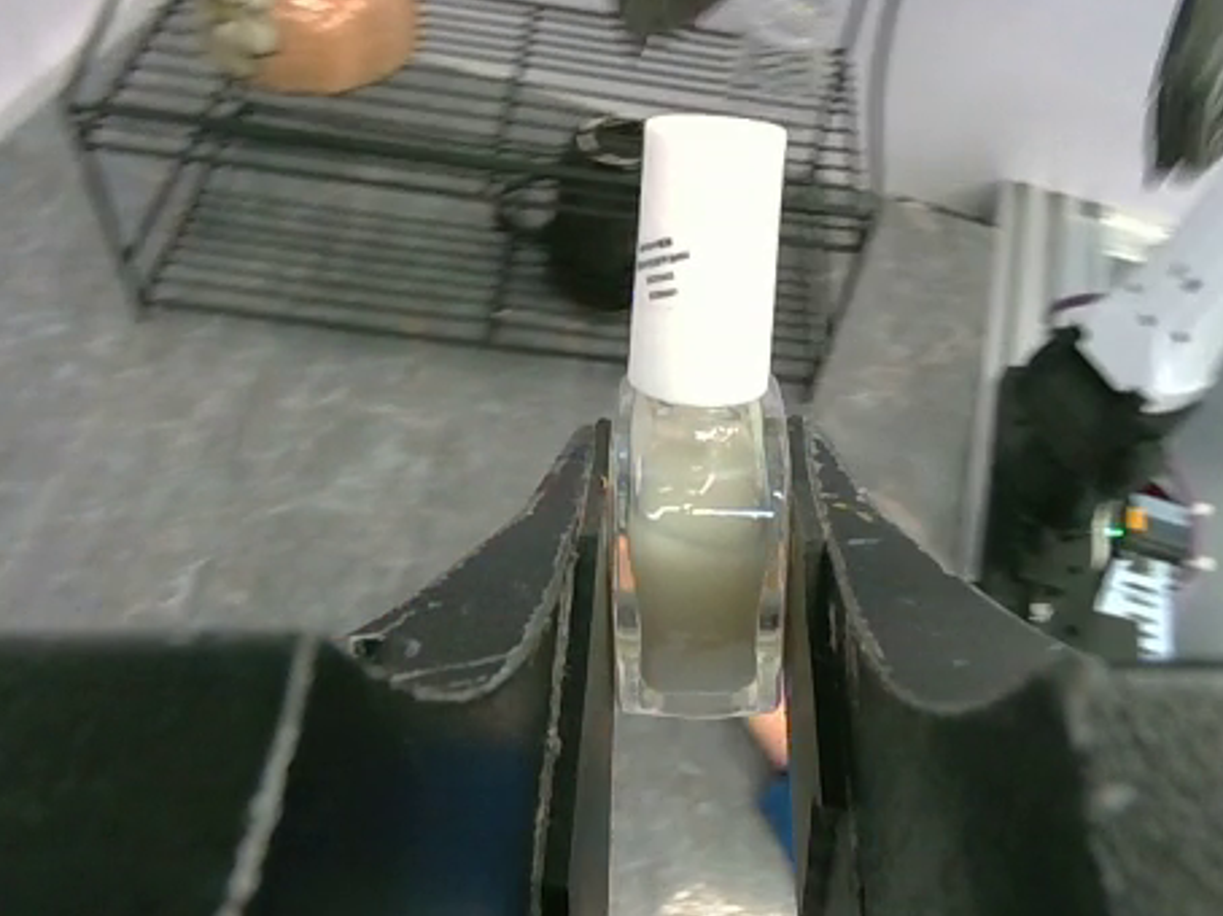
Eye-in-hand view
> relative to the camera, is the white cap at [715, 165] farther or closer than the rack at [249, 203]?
closer
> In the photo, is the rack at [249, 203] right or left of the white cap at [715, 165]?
left
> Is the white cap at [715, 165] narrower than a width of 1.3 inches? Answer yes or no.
Yes
